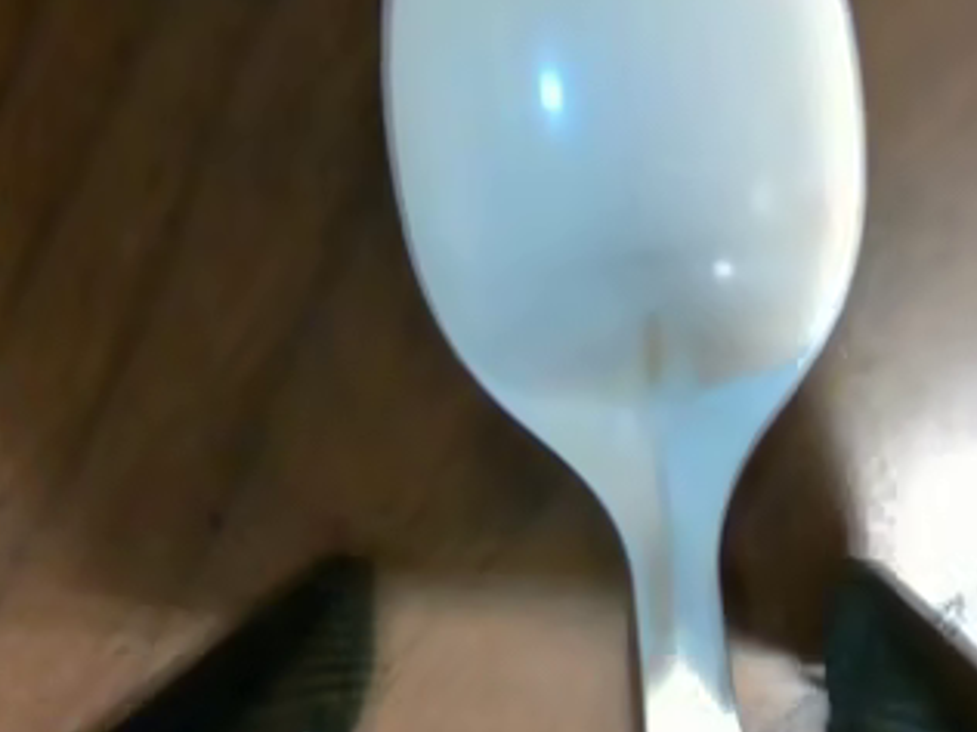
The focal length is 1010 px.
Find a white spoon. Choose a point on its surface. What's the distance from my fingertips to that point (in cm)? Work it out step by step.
Where the fingertips would meet: pixel (588, 635), depth ≈ 9.5 cm
White spoon: pixel (622, 81), depth ≈ 7.3 cm
Ahead = object depth - fingertip depth = 7.3 - 9.5 = -2.2 cm
Right of the fingertips ≈ 0.3 cm
Down from the fingertips ≈ -4.8 cm
Distance = sqrt(ahead^2 + right^2 + down^2) = sqrt((-2.2)^2 + 0.3^2 + (-4.8)^2) = 5.3 cm
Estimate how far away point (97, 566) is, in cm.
9.6
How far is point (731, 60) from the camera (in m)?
0.073
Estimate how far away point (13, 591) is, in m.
0.097
